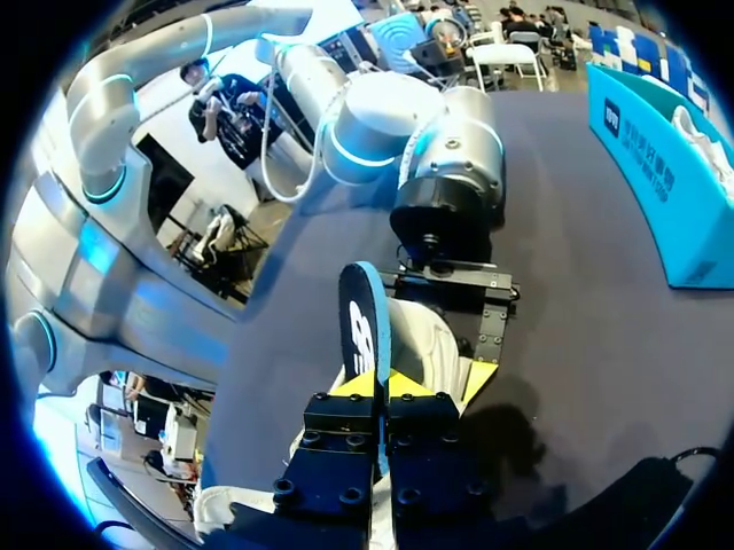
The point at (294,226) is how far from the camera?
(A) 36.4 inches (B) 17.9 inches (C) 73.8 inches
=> (B) 17.9 inches
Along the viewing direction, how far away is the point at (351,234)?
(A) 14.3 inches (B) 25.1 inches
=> (A) 14.3 inches
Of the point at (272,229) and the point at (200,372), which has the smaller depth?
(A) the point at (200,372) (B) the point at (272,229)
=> (A) the point at (200,372)
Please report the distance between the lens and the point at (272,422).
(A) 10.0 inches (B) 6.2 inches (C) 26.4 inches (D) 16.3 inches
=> (A) 10.0 inches
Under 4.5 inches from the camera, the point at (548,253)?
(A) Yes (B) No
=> (B) No
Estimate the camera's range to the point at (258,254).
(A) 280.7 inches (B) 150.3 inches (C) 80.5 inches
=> (C) 80.5 inches
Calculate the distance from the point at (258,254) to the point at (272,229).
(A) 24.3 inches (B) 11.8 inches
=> (B) 11.8 inches
